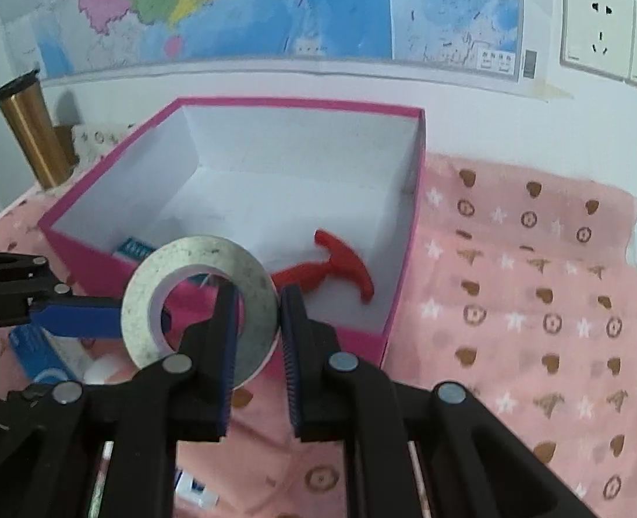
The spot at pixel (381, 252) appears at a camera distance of 13.3 inches.
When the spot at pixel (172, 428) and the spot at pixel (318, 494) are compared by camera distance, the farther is the spot at pixel (318, 494).
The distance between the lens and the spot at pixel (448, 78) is 12.1 inches.
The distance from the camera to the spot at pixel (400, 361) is 10.4 inches.
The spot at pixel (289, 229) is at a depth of 14.4 inches.
